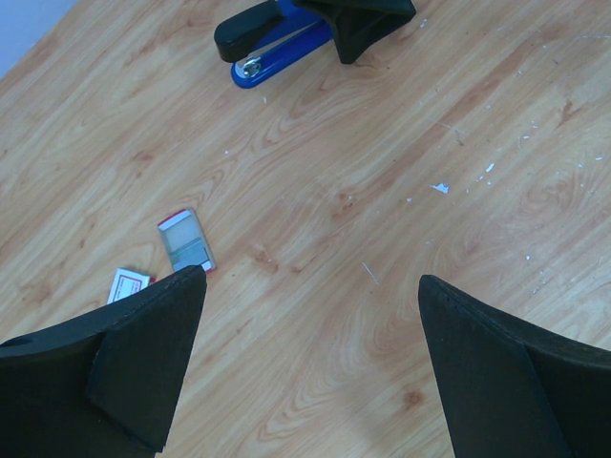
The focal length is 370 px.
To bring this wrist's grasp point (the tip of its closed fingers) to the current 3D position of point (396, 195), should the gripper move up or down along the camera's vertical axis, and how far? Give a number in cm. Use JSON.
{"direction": "up", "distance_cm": 5.1}

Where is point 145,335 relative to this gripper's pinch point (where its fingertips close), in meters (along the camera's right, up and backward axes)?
(-0.043, -0.009, 0.050)

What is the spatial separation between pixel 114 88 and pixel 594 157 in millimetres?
482

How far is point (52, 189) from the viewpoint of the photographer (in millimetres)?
422

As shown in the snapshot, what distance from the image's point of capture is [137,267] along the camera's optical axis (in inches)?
14.82

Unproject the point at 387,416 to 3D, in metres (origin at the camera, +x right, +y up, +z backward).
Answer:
(0.060, -0.147, -0.296)

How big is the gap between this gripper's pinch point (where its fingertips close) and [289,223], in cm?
19.8

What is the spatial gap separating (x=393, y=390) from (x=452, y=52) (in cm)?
29.8

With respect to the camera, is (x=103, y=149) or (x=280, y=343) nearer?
(x=280, y=343)

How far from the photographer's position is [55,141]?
17.05 inches

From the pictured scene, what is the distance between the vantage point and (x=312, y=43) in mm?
364

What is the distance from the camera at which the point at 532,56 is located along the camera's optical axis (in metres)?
0.316

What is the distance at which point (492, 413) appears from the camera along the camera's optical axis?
3.41 inches

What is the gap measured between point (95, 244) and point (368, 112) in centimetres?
31.3

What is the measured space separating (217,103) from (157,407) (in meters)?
0.340

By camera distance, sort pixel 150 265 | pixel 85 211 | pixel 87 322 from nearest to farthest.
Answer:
1. pixel 87 322
2. pixel 150 265
3. pixel 85 211

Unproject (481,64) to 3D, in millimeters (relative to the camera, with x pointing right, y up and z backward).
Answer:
(150, 148, -326)

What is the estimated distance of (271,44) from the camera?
1.203 ft

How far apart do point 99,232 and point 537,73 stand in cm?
44.7

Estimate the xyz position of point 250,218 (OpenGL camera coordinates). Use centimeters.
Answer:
(-5.8, 1.4, -35.5)

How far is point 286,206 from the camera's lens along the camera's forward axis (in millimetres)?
348

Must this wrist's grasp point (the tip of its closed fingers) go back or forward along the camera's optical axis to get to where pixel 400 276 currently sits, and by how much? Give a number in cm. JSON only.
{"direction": "forward", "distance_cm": 16.3}

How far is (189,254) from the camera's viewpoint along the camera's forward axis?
1.176ft

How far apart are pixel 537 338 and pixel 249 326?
0.283m

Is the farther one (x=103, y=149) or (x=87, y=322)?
(x=103, y=149)

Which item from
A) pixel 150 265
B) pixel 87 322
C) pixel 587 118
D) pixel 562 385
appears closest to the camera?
pixel 562 385
